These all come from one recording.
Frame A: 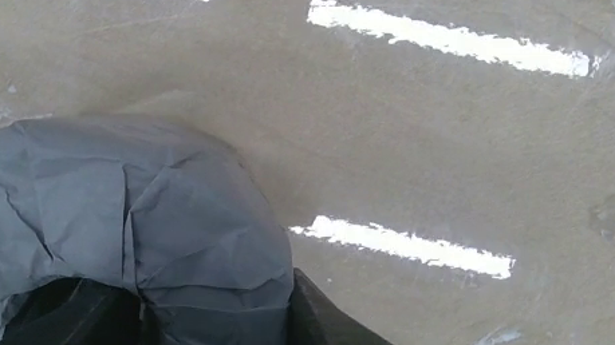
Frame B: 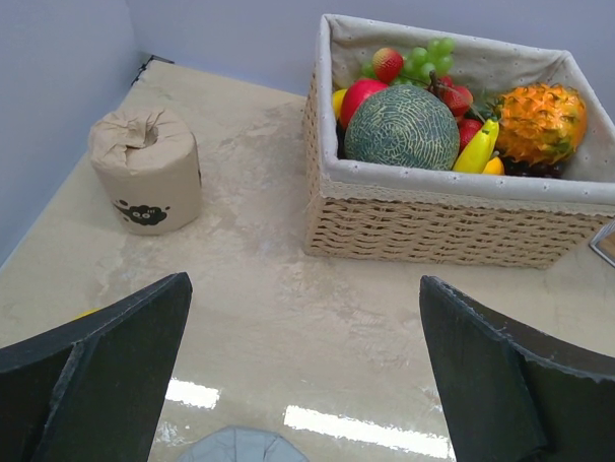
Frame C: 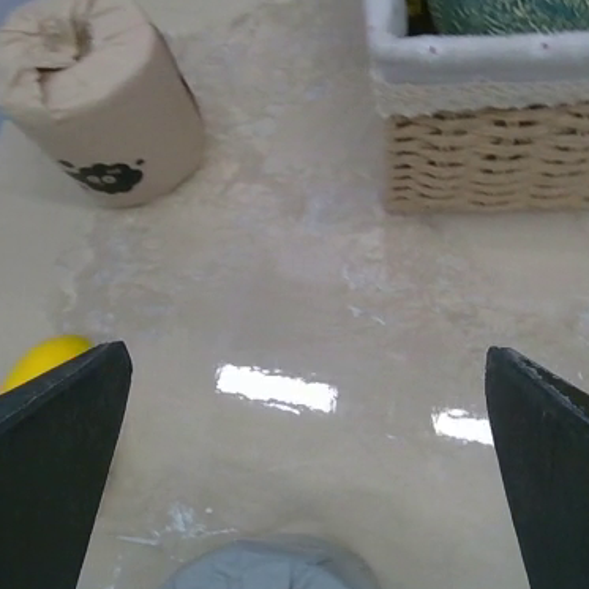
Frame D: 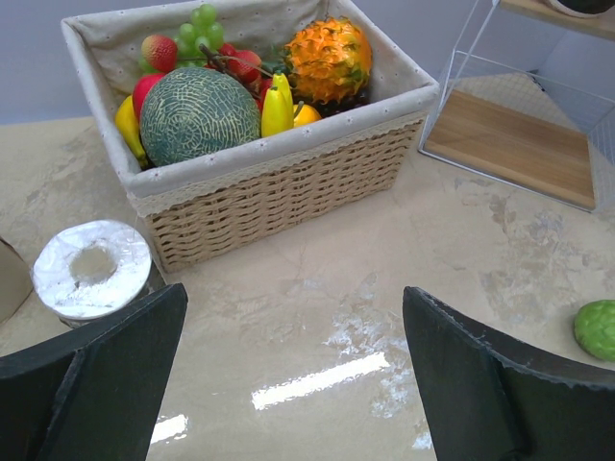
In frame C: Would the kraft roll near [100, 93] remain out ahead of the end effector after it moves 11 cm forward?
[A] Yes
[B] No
A
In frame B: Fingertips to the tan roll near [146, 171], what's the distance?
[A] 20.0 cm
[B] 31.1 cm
B
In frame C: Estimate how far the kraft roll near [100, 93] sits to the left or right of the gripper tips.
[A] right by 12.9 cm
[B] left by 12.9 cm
B
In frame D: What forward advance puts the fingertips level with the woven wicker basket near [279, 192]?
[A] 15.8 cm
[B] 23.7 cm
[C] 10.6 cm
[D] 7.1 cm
B
